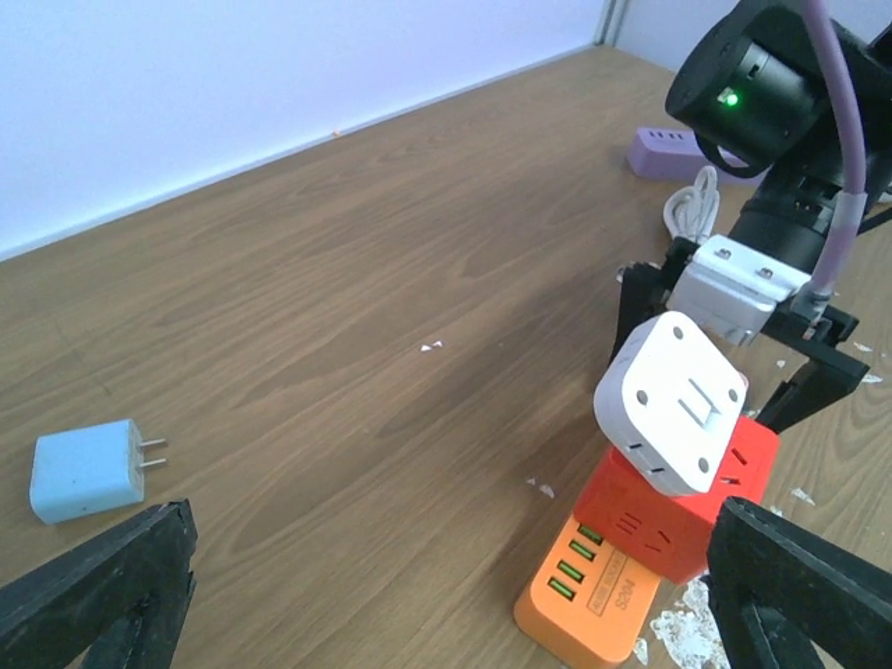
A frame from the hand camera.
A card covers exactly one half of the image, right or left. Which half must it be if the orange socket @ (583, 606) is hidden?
Right.

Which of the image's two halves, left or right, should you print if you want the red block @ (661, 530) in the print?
Right.

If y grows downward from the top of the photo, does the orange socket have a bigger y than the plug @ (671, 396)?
Yes.

